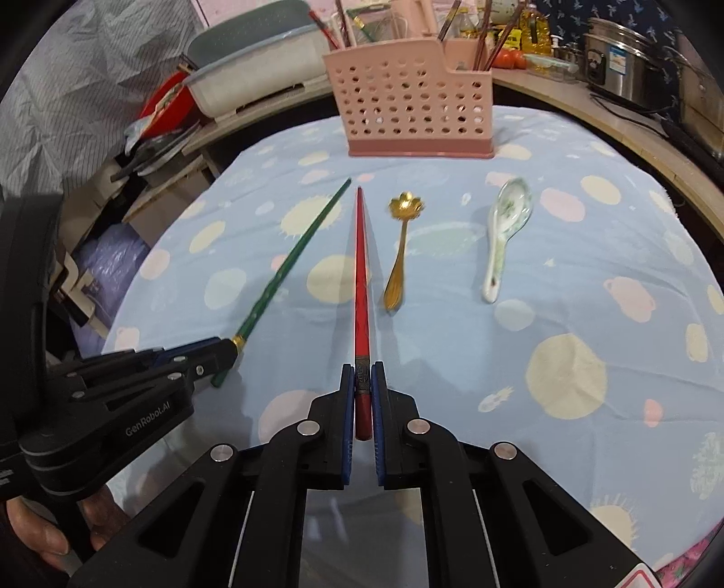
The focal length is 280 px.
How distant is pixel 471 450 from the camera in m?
0.07

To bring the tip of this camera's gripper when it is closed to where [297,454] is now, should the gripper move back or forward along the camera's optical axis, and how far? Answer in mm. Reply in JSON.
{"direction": "back", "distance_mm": 66}

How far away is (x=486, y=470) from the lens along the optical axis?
0.06 m

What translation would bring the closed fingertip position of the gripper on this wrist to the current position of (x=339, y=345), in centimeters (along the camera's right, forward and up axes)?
(-1.6, 3.8, 1.2)

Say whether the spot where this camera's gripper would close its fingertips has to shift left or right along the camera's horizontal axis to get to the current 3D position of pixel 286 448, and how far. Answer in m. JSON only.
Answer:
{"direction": "left", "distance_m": 0.022}

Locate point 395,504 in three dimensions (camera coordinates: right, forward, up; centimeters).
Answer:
(1.5, 10.7, -9.3)

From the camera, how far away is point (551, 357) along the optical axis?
130 mm

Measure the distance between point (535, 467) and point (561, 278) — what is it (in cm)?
15.1

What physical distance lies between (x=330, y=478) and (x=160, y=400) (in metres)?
0.07

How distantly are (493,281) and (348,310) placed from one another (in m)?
0.10

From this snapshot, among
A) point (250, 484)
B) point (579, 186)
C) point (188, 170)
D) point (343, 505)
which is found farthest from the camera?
point (188, 170)

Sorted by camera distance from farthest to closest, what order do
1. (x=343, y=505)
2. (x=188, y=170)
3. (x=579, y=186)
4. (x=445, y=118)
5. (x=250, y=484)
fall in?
(x=188, y=170) → (x=445, y=118) → (x=579, y=186) → (x=343, y=505) → (x=250, y=484)

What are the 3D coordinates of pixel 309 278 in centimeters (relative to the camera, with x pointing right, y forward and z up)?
(-4.1, 20.7, 1.9)

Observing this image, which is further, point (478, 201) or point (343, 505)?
point (478, 201)

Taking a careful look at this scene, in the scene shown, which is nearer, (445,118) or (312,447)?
(312,447)

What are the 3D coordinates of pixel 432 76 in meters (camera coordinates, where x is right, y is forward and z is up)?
(0.070, 0.211, 0.233)

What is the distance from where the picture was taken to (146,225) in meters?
0.67

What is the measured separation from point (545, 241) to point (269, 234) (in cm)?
24.3

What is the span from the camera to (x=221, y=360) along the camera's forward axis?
6.03 inches

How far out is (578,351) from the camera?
0.13 m

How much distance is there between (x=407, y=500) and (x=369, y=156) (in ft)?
1.14

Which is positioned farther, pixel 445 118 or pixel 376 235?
pixel 445 118

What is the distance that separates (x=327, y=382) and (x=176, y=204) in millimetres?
807

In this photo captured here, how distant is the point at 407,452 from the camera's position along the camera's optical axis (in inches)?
2.71

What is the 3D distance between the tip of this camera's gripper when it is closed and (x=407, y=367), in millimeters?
30

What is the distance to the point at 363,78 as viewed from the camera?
0.769ft

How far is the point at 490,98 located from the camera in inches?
8.44
